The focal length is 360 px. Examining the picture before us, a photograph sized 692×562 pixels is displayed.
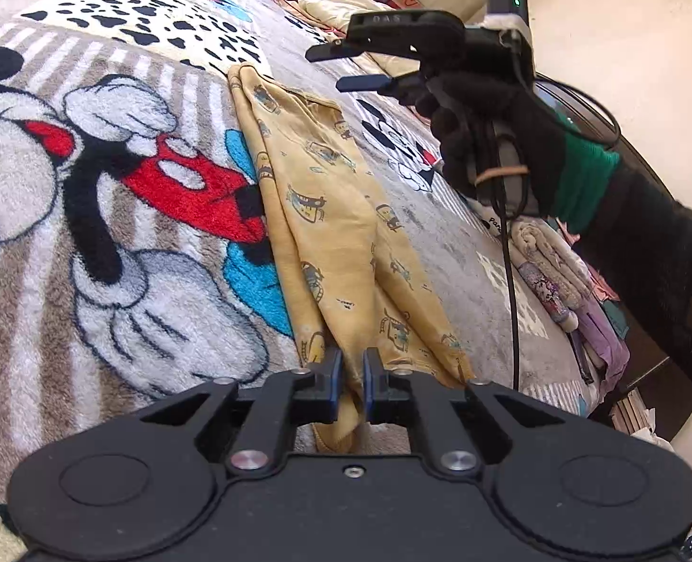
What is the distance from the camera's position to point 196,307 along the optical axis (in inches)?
5.45

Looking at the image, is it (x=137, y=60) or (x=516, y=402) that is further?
(x=137, y=60)

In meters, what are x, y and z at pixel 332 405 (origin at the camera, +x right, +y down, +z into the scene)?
(-0.004, 0.035, 0.095)

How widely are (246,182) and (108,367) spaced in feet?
0.48

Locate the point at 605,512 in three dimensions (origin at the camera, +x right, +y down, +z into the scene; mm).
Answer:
(43, 40, 38)

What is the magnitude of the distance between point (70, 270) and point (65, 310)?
17mm

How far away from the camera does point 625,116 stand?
98.7cm

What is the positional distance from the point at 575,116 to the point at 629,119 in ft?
0.82

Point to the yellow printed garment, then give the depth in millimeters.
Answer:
(334,235), 219 millimeters

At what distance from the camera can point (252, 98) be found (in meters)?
0.27

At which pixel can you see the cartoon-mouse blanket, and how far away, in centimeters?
(115, 216), 13.2 centimeters

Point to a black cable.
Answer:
(511,277)

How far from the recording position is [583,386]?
1.733 feet

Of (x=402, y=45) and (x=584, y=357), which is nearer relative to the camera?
(x=402, y=45)

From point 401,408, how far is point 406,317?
0.15 metres

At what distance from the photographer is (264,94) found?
0.29 m

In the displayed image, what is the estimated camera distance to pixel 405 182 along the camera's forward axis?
0.45 m

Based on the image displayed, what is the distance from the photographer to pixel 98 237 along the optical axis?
0.12 m

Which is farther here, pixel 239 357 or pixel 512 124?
pixel 512 124

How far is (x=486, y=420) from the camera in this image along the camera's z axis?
76mm
